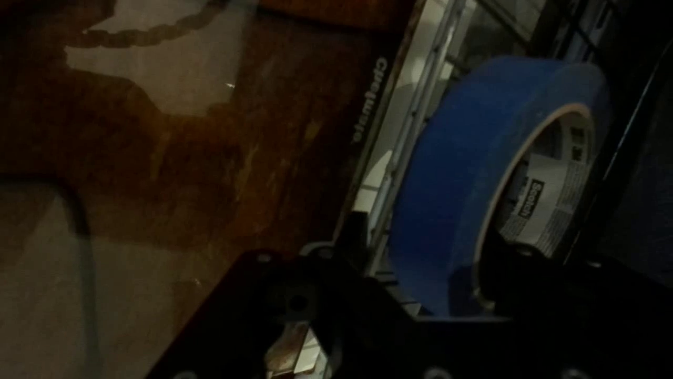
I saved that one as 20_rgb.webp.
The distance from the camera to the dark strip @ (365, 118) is 16.2cm.
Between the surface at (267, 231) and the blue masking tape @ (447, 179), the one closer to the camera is the blue masking tape @ (447, 179).
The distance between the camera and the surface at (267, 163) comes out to 17.8cm.
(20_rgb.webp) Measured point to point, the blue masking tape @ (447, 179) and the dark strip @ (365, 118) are 5.1cm apart.
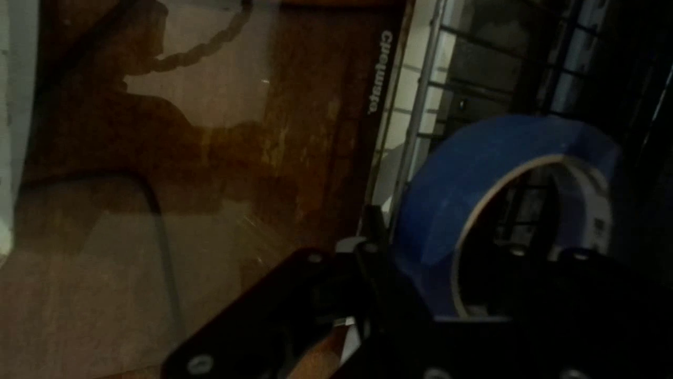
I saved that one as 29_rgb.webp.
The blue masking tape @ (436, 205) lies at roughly 13.8cm from the camera.
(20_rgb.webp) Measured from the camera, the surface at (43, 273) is 13.8cm away.
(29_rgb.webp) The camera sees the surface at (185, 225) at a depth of 18.4cm.
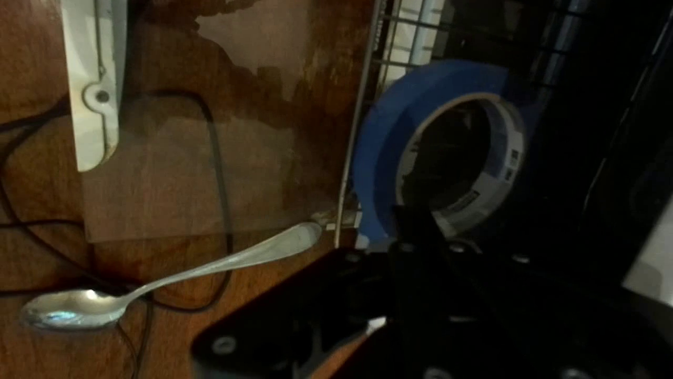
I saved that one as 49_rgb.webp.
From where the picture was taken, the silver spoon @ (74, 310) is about 25.1cm away.
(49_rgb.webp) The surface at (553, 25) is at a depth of 24.7cm.
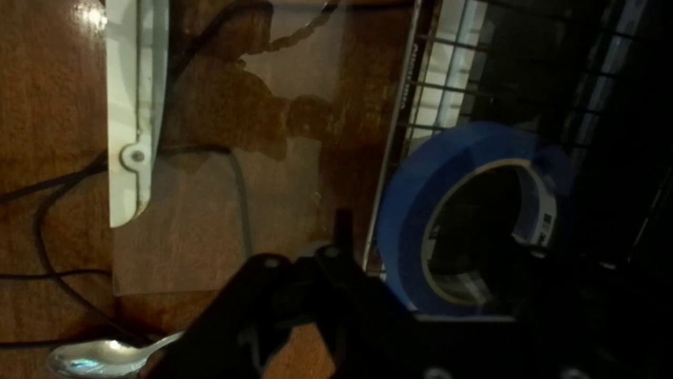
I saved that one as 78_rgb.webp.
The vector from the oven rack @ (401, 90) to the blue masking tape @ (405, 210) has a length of 8.5cm.
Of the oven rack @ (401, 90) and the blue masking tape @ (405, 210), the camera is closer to the blue masking tape.
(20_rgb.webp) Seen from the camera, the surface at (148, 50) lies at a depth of 13.4cm.
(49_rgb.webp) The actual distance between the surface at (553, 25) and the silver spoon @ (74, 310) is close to 35.9cm.
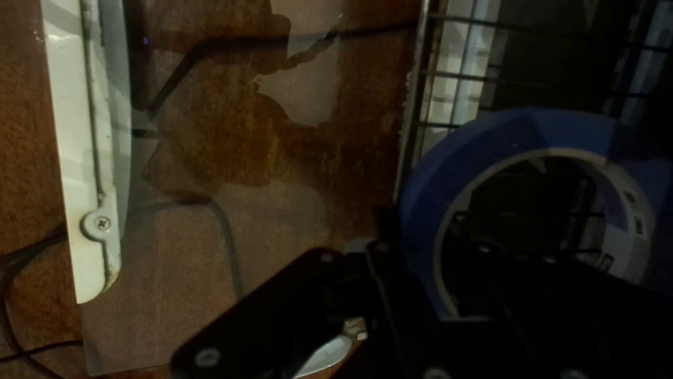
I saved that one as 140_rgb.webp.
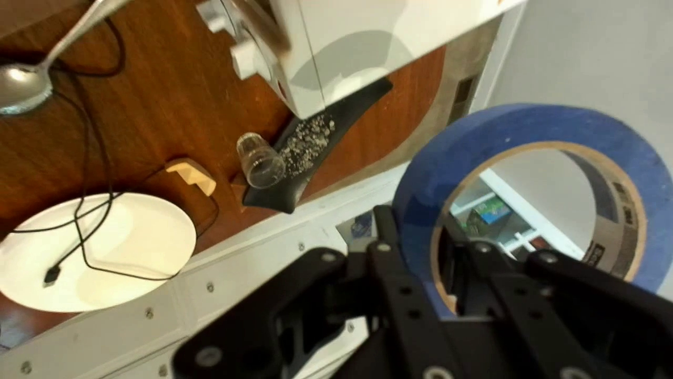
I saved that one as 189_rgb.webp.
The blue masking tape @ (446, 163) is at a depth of 14.5cm.
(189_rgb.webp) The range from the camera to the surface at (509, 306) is 9.1cm.
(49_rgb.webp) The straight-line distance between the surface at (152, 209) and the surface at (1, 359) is 14.4cm.
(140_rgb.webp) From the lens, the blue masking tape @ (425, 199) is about 14.1cm away.
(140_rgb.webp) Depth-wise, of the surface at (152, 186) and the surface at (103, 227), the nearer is the surface at (103, 227).
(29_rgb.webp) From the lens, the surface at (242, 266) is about 20.7cm away.
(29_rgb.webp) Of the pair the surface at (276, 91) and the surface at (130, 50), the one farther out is the surface at (276, 91).
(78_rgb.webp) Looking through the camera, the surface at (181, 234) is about 24.8cm away.
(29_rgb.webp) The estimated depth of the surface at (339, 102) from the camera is 20.6cm.
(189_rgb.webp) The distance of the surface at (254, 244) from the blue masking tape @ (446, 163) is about 181.3cm.
